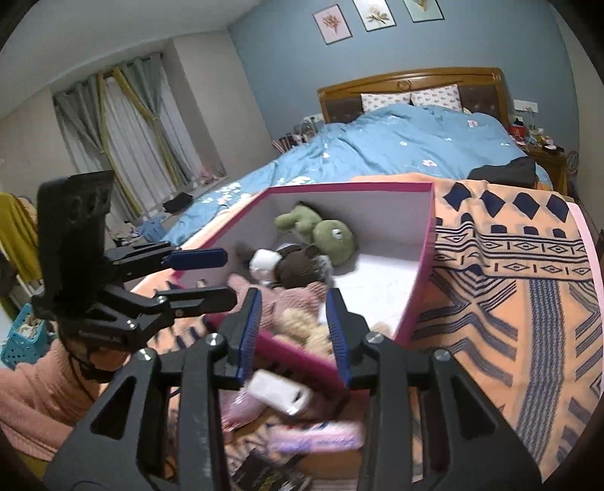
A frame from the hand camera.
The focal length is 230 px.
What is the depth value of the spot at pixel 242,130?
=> 2.23 metres
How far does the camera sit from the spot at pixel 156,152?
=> 1.95 metres
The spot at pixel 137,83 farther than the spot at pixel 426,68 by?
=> 0.40 metres
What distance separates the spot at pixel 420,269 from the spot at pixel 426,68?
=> 1.84 metres
